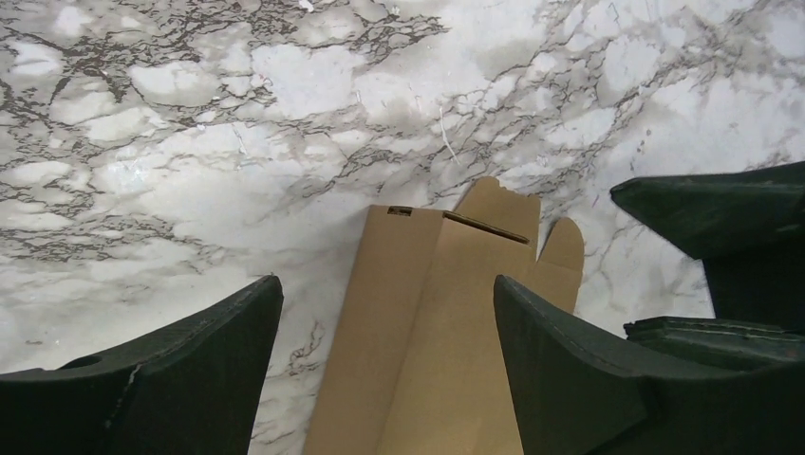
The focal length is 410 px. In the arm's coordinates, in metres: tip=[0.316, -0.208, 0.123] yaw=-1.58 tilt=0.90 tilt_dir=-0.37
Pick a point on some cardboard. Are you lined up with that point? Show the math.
Cardboard: pixel (415, 400)
Where the gripper would land if it went straight down: (319, 254)
Gap right in the image ≈ 0.021 m
Gap up in the image ≈ -0.055 m
Image right, in the arm's axes = (cos(yaw), sin(yaw)) = (cos(-1.58), sin(-1.58)) = (-0.009, -1.000)
Image up, in the arm's axes = (-sin(yaw), cos(yaw)) = (1.000, -0.009)
Move = gap right × image right + gap up × image up = 0.021 × (-0.009, -1.000) + (-0.055) × (1.000, -0.009) = (-0.055, -0.021) m
Goal = tip + move = (0.316, -0.208) + (-0.055, -0.021) = (0.261, -0.229) m
Distance to move = √((-0.055)² + (-0.021)²) = 0.059 m
Lined up (within 0.02 m)? 0.059 ≥ 0.02, so no
